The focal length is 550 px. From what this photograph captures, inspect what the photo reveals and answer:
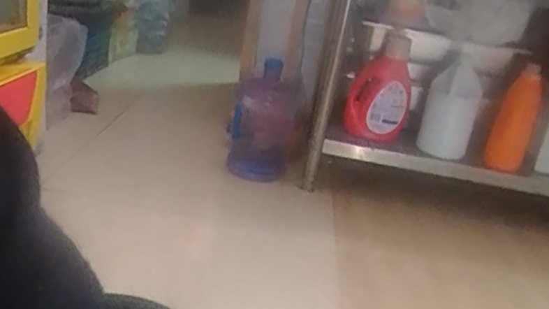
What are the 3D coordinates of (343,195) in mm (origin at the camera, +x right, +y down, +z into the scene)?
(216, 127, 1715)

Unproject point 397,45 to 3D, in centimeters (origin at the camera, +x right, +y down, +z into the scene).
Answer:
(36.8, -32.6, 165.3)

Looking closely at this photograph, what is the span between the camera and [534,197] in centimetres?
184.9

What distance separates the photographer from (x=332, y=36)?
65.21 inches

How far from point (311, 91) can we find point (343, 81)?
0.159 metres

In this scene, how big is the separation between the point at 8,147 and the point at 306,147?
1.459m

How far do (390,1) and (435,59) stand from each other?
243 mm

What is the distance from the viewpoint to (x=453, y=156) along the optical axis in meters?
1.762

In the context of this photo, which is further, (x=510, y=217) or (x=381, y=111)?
(x=510, y=217)

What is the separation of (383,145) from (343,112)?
0.167 m

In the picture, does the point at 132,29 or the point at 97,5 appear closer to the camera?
the point at 97,5

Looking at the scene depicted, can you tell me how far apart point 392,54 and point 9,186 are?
1508mm

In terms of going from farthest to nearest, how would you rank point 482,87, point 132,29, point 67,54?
point 132,29
point 67,54
point 482,87

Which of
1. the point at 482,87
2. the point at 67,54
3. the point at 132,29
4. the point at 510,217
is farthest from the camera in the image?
the point at 132,29

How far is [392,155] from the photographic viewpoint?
1.741 m

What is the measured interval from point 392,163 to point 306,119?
308 mm

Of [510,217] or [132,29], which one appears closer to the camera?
[510,217]

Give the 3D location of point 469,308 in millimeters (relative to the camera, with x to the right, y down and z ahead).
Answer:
(463, 365, 1306)

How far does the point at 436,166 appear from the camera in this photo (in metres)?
1.600

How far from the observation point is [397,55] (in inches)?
65.66

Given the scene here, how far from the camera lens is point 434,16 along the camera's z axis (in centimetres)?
197.7

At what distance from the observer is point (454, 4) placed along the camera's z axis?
74.50 inches

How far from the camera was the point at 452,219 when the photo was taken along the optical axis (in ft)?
5.196
